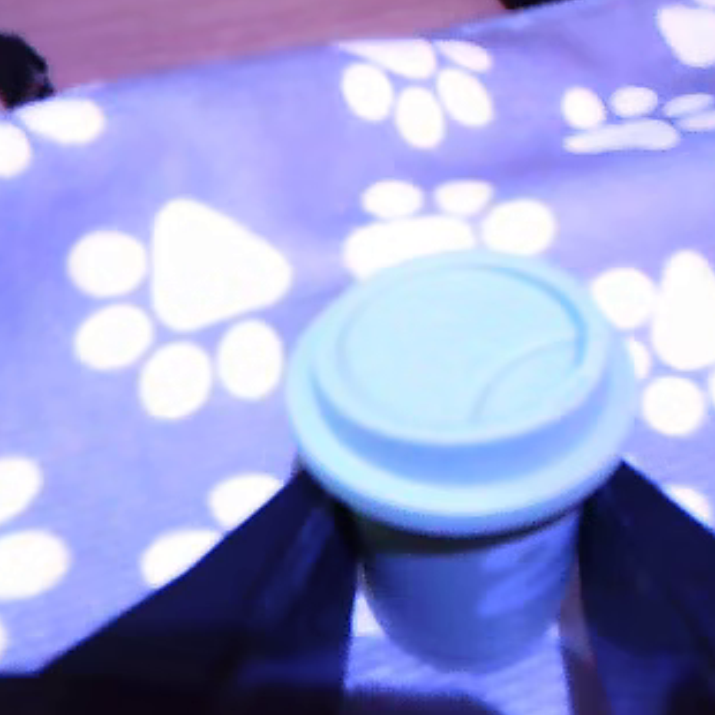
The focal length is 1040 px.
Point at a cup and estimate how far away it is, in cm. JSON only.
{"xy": [462, 390], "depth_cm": 10.1}
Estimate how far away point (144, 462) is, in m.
0.142
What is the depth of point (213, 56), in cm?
22.7
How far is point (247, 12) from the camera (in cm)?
24.1
